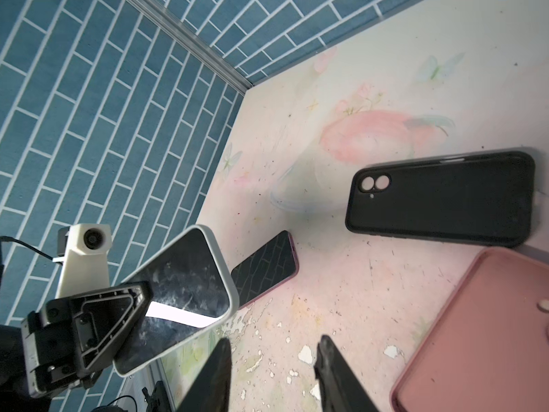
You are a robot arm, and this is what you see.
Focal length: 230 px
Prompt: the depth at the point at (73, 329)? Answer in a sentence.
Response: The camera sees the point at (73, 329) at a depth of 0.185 meters.

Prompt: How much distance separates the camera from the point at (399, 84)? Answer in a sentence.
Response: The distance between the lens and the point at (399, 84) is 0.307 meters.

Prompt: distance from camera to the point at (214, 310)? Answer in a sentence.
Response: From the viewpoint of this photo, the point at (214, 310) is 0.159 meters away.

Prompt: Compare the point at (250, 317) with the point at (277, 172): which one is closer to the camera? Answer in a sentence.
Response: Looking at the point at (250, 317) and the point at (277, 172), the camera sits closer to the point at (250, 317).

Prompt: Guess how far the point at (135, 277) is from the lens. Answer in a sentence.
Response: Relative to the camera, the point at (135, 277) sits at a depth of 0.192 meters.

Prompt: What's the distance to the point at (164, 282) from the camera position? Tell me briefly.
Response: The depth of the point at (164, 282) is 0.179 meters.

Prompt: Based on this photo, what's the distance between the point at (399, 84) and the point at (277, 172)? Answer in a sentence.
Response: The straight-line distance between the point at (399, 84) and the point at (277, 172) is 0.224 meters.

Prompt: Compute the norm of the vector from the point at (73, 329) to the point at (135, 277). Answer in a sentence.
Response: A string stretched from the point at (73, 329) to the point at (135, 277) would measure 0.062 meters.

